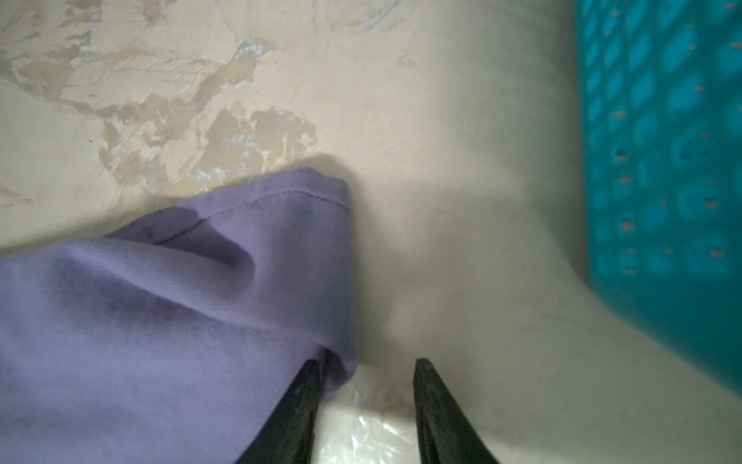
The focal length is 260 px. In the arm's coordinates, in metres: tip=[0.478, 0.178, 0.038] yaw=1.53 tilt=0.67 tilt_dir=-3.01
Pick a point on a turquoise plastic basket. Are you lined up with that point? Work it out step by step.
Turquoise plastic basket: at (661, 52)
Where the gripper would land if lowered vertically: (374, 363)
Gap right in the image ~ 0.077 m
Gap up in the image ~ 0.084 m
Image right, in the arm's axes = (cos(yaw), sin(yaw)) = (cos(1.53), sin(1.53)) = (0.041, 0.999)
Image up, in the arm's axes = (-sin(yaw), cos(yaw)) = (-0.999, 0.041)
Move = gap right * image right + gap up * image up = 0.077 * (0.041, 0.999) + 0.084 * (-0.999, 0.041) = (-0.081, 0.080) m
New position = tip + move = (0.478, 0.178) + (-0.081, 0.080) = (0.397, 0.258) m
Length of the move = sqrt((-0.081)**2 + 0.080**2) = 0.114 m
Lined up (within 0.02 m)? 0.114 >= 0.02, so no
